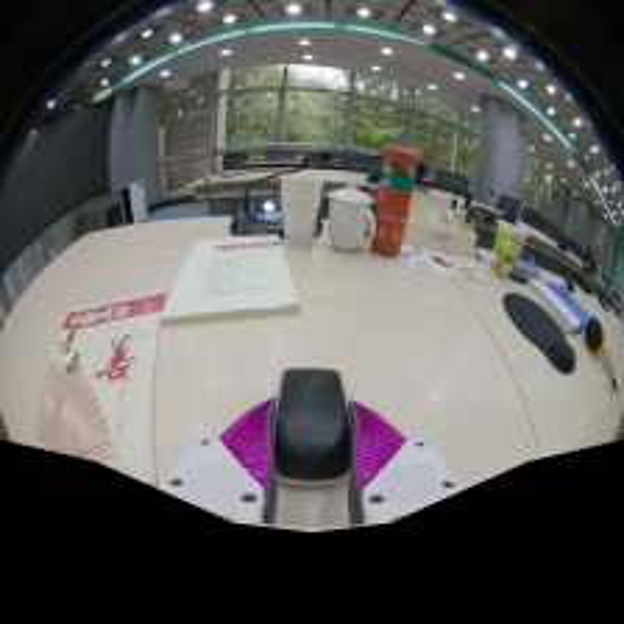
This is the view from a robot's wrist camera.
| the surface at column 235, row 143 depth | 4.04 m |
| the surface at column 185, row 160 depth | 3.96 m |
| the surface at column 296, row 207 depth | 0.41 m |
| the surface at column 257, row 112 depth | 3.64 m |
